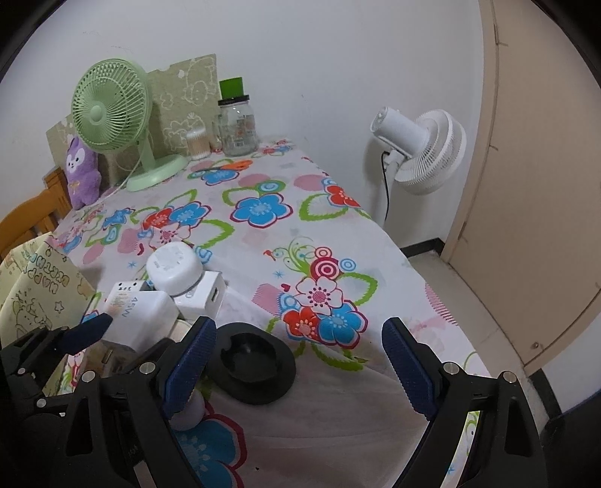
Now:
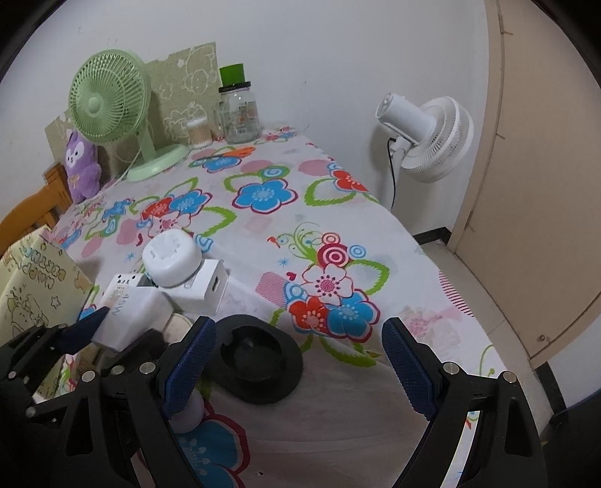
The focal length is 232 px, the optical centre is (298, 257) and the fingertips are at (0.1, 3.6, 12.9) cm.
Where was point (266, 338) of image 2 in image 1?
[262, 345]
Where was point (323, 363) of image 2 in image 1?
[315, 368]
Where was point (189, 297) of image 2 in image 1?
[191, 306]
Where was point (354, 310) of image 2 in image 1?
[343, 319]
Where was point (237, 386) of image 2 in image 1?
[235, 388]
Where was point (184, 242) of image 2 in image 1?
[186, 254]
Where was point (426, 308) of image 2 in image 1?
[412, 318]
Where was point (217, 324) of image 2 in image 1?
[217, 330]
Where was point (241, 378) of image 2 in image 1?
[239, 379]
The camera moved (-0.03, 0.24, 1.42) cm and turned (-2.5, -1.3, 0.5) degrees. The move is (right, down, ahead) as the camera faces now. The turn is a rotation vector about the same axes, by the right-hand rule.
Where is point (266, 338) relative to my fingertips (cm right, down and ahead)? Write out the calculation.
In image 1: (262, 345)
Lens distortion: small
With the camera's turn undone = (262, 345) rotated by (2.5, 1.3, -0.5) degrees = (269, 334)
Disparity in y = 334 - 338 = -4 px, too small to triangulate
Depth: about 14.0 cm
Right of the camera: about -2.1 cm
Down from the camera: about 5.2 cm
From the fingertips = (right, down, depth) - fingertips = (-2.1, 5.2, 14.0) - (0.1, 3.6, 12.9) = (-2.2, 1.6, 1.1) cm
Would the fingertips close on that exact spot? maybe
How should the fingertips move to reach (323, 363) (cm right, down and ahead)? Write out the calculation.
In image 1: (315, 368)
Lens distortion: small
With the camera's turn undone = (315, 368) rotated by (2.5, 1.3, -0.5) degrees = (321, 356)
Disparity in y = 356 - 363 = -7 px, too small to triangulate
Depth: about 13.2 cm
Right of the camera: about 1.6 cm
Down from the camera: about 6.6 cm
From the fingertips = (right, down, depth) - fingertips = (1.6, 6.6, 13.2) - (0.1, 3.6, 12.9) = (1.5, 3.0, 0.3) cm
Would the fingertips close on that exact spot? no
